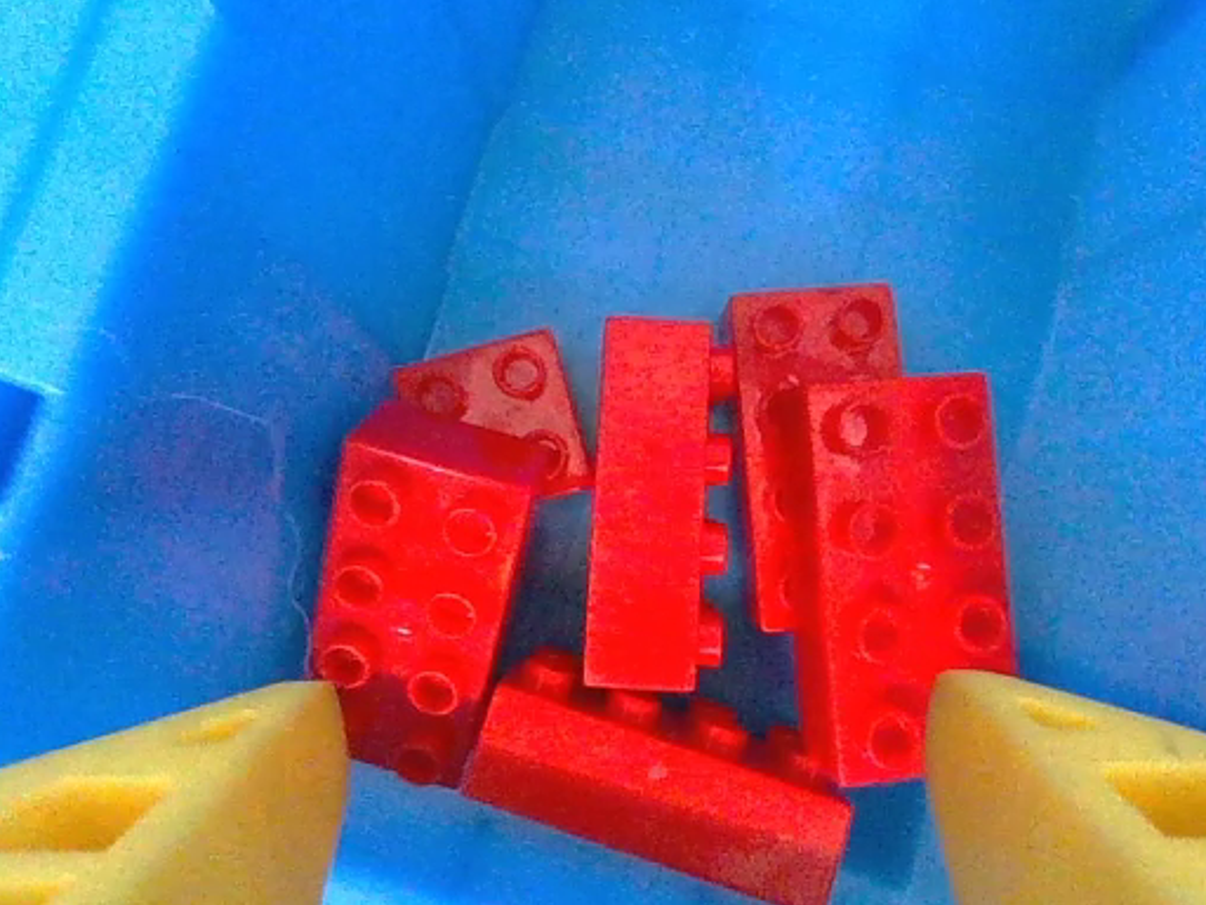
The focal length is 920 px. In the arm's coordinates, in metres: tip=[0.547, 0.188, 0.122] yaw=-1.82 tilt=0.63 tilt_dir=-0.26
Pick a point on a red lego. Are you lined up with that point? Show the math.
Red lego: pixel (674, 790)
Where the gripper would land if lowered straight down: (635, 653)
Offset right in the image ≈ 0.007 m
Offset up in the image ≈ -0.023 m
Image right, in the arm's axes = (cos(yaw), sin(yaw)) = (cos(-1.82), sin(-1.82)) = (-0.247, -0.969)
Image up, in the arm's axes = (-sin(yaw), cos(yaw)) = (0.969, -0.247)
Move = offset right * image right + offset up * image up = 0.007 * (-0.247, -0.969) + (-0.023) * (0.969, -0.247) = (-0.024, -0.001) m
New position = tip + move = (0.547, 0.188) + (-0.024, -0.001) = (0.523, 0.187) m
Length of the move = sqrt((-0.024)^2 + (-0.001)^2) = 0.024 m
Lined up (within 0.02 m)? 0.024 >= 0.02, so no
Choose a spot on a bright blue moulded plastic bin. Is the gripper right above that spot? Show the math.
Bright blue moulded plastic bin: pixel (323, 95)
Where the gripper would land if lowered straight down: (635, 653)
Offset right in the image ≈ -0.039 m
Offset up in the image ≈ 0.075 m
Image right, in the arm's axes = (cos(yaw), sin(yaw)) = (cos(-1.82), sin(-1.82)) = (-0.247, -0.969)
Image up, in the arm's axes = (-sin(yaw), cos(yaw)) = (0.969, -0.247)
Move = offset right * image right + offset up * image up = -0.039 * (-0.247, -0.969) + 0.075 * (0.969, -0.247) = (0.082, 0.019) m
New position = tip + move = (0.547, 0.188) + (0.082, 0.019) = (0.629, 0.207) m
Length of the move = sqrt(0.082^2 + 0.019^2) = 0.084 m
Lined up (within 0.02 m)? 0.084 >= 0.02, so no
